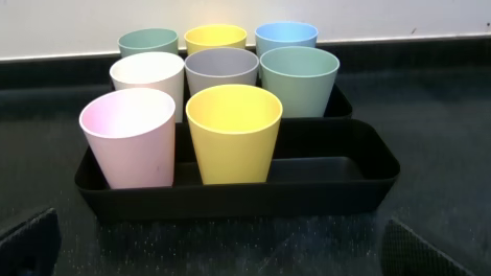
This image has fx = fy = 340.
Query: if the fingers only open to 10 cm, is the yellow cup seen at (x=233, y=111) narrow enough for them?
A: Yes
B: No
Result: A
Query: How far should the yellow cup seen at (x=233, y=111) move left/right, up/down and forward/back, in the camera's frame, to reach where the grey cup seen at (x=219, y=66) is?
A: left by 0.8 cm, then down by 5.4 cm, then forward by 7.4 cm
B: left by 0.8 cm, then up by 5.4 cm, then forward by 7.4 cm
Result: B
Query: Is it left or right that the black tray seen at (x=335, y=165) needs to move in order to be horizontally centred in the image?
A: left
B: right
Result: A
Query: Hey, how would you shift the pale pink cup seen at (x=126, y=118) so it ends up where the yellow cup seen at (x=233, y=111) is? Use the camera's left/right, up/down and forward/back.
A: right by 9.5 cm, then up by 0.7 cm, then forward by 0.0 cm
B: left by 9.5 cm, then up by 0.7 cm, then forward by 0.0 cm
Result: A
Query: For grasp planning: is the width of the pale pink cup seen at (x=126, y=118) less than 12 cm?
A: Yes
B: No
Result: A
